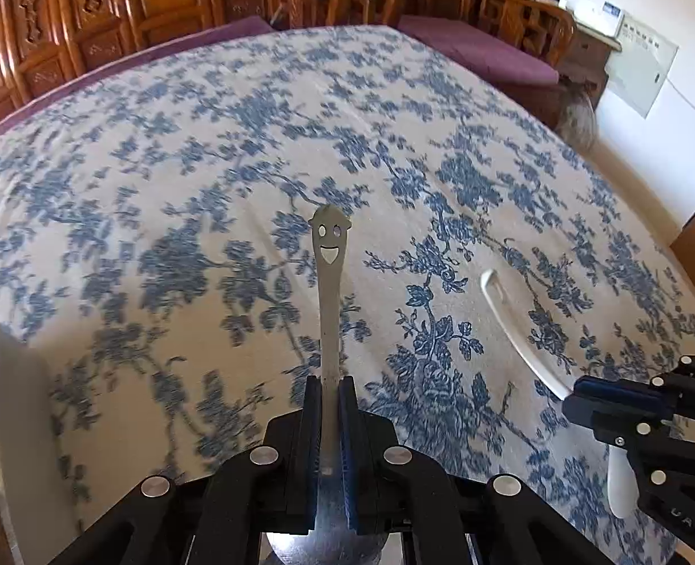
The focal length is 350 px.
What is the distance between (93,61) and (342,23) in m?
0.830

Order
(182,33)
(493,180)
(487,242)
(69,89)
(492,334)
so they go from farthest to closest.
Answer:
1. (182,33)
2. (69,89)
3. (493,180)
4. (487,242)
5. (492,334)

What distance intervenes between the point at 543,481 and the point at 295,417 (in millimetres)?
144

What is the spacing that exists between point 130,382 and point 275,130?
23.8 cm

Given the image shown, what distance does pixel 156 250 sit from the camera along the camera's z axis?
20.8 cm

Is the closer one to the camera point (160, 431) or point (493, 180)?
point (160, 431)

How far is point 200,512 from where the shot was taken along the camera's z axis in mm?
63

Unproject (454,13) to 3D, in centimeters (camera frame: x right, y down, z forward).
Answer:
(45.3, -110.8, 108.3)

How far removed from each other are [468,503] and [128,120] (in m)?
0.435

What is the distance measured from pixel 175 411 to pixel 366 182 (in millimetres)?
200

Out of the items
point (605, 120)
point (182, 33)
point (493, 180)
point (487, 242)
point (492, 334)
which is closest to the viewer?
point (492, 334)

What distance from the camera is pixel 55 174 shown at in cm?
25.8

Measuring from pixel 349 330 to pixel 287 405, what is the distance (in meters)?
0.052

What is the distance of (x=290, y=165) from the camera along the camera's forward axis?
0.263 metres

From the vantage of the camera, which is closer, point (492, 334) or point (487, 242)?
point (492, 334)

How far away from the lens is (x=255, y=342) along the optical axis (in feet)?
0.588

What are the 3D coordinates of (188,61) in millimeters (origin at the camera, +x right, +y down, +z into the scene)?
(-231, -334, 409)

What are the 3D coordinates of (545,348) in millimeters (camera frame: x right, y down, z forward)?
(122, 39, 188)

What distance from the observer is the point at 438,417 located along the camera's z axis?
0.163 m

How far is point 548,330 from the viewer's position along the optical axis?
195 millimetres

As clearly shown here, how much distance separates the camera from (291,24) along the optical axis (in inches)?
30.62

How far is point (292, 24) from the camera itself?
30.45 inches

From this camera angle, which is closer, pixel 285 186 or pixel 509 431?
pixel 509 431
